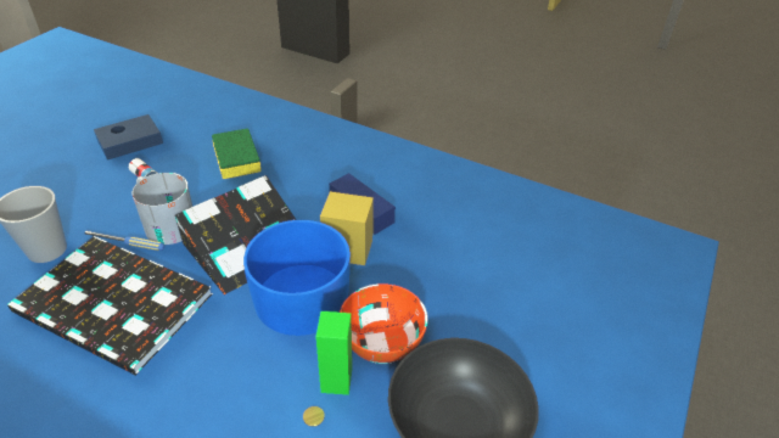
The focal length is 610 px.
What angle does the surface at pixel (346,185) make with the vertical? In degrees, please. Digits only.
89
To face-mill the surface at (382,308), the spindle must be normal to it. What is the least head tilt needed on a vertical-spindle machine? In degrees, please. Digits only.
60
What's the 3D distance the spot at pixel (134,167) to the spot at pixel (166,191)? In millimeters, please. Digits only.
120
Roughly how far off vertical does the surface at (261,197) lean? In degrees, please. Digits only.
66
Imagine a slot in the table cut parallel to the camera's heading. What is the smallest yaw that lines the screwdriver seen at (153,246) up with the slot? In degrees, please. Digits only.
79
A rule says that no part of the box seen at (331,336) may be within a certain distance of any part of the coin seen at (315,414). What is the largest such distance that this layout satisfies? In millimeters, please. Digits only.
20
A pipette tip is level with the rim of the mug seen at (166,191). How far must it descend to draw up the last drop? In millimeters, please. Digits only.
75
